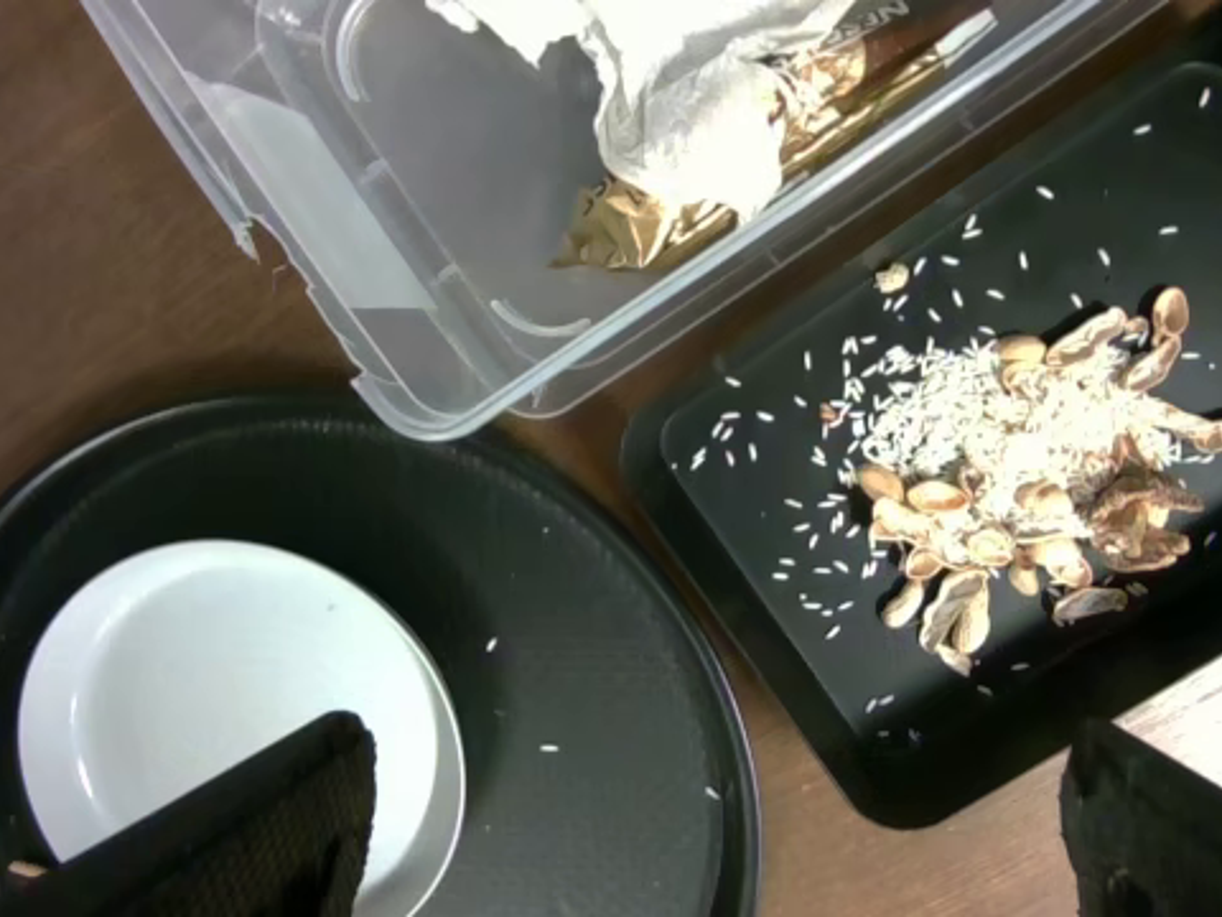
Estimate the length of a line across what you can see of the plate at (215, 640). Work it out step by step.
Real size ≈ 18.6 cm
Edges: (27, 678), (462, 757)
Size in the image = √((462 - 27)² + (757 - 678)²) = 442 px
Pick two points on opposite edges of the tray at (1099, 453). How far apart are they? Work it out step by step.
Real size ≈ 19.4 cm
Edges: (946, 195), (1216, 651)
Size in the image = √((1216 - 946)² + (651 - 195)²) = 530 px
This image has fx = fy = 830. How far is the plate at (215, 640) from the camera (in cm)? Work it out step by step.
Distance = focal length · real size / size in the image = 830 · 18.6 / 442 = 34.9 cm
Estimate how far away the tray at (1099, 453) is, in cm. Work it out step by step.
Distance = focal length · real size / size in the image = 830 · 19.4 / 530 = 30.4 cm
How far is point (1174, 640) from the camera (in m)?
0.309
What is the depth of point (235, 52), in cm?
27.0
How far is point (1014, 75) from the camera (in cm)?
29.8
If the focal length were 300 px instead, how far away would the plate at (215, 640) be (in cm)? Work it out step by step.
Distance = focal length · real size / size in the image = 300 · 18.6 / 442 = 12.6 cm
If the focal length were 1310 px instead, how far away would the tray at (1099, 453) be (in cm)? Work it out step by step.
Distance = focal length · real size / size in the image = 1310 · 19.4 / 530 = 48.0 cm
